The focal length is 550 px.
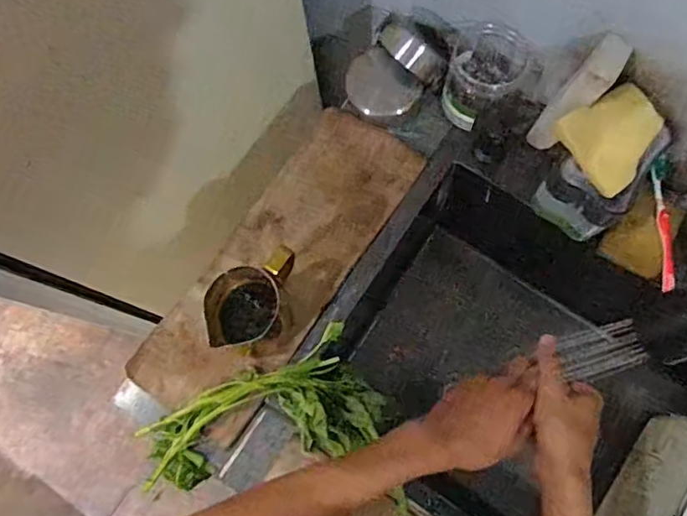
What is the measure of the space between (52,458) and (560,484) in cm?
136.7

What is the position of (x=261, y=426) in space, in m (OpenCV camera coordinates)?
(-0.089, 0.188, 0.620)

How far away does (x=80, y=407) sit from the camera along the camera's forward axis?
1456 mm

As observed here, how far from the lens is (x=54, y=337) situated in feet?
4.970

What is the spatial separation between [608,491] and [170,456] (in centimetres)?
60.7

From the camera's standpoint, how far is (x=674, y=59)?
0.519m

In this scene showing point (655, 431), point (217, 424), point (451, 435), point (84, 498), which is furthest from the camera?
point (84, 498)

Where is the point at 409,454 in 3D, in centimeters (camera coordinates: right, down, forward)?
(6.2, 18.0, 50.3)

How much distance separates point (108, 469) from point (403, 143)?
1.197 metres

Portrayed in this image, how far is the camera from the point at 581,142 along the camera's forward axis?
1.883 feet

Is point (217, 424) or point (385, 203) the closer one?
point (217, 424)

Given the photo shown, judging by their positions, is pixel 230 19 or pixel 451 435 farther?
pixel 230 19

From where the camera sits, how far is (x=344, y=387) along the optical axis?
2.042 feet

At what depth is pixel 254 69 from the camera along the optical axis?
0.750 meters

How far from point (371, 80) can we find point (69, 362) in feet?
3.776

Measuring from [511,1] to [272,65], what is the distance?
1.116ft

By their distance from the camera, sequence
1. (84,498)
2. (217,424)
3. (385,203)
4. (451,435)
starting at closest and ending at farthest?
(451,435) < (217,424) < (385,203) < (84,498)

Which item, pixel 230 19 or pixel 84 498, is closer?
pixel 230 19

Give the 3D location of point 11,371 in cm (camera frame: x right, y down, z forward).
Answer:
(-86.0, 29.6, 149.6)

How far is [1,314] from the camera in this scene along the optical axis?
5.057 feet

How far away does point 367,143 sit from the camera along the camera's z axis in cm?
70.1

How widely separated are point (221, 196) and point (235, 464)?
0.415 meters

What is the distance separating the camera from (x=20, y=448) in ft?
4.714
